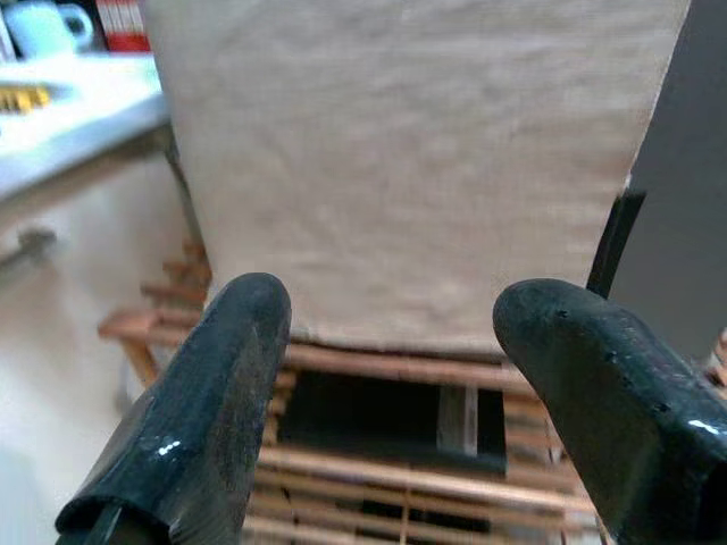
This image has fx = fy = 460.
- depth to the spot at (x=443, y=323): 14.1 inches
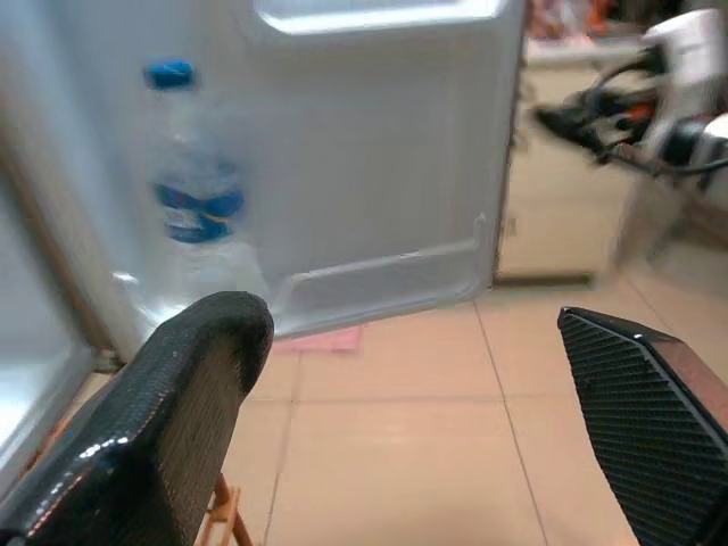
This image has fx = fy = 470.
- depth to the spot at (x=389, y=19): 11.0 inches
